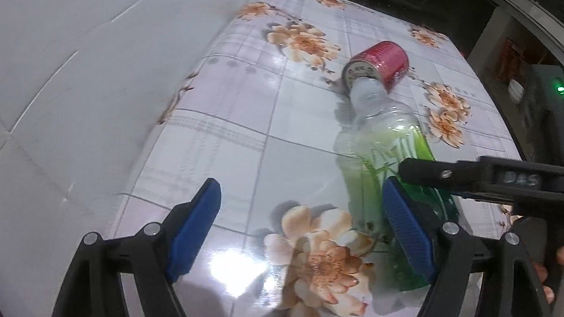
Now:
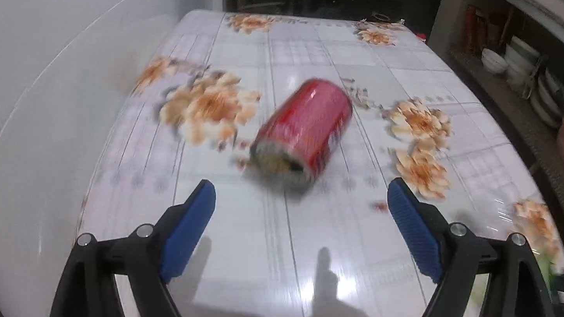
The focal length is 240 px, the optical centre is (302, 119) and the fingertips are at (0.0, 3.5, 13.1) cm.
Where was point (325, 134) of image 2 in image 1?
[394, 70]
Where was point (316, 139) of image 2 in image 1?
[389, 69]
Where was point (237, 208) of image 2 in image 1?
[328, 105]
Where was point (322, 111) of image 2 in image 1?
[394, 57]
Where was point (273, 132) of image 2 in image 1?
[364, 57]
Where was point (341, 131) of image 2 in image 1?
[401, 75]
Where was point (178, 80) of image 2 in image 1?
[279, 20]
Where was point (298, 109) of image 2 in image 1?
[380, 51]
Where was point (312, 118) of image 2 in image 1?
[388, 58]
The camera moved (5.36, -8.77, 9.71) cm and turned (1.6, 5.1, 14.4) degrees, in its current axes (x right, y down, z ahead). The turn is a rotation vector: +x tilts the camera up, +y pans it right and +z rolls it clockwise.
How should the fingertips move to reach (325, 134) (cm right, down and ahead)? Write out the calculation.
Same point in image 1: (394, 70)
Lens distortion: too large to triangulate
Depth by eye: about 18.8 cm
Right of the camera = (x - centre x) * depth / focal length = (325 - 302) * 18.8 / 240 = 1.8 cm
Down from the camera = (y - centre y) * depth / focal length = (134 - 119) * 18.8 / 240 = 1.2 cm
From the fingertips = (right, down, depth) - fingertips = (1.8, 1.2, 18.8) - (0.0, 3.5, 13.1) = (1.8, -2.3, 5.7) cm
Would closing now pinch that exact spot? no
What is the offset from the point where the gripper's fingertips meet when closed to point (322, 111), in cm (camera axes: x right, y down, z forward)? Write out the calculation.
Same point in image 1: (394, 57)
Lens distortion: too large to triangulate
Depth by eye: about 19.7 cm
Right of the camera = (x - centre x) * depth / focal length = (322 - 302) * 19.7 / 240 = 1.6 cm
Down from the camera = (y - centre y) * depth / focal length = (111 - 119) * 19.7 / 240 = -0.7 cm
From the fingertips = (right, down, depth) - fingertips = (1.6, -0.7, 19.7) - (0.0, 3.5, 13.1) = (1.6, -4.2, 6.6) cm
Would closing now pinch that exact spot? no
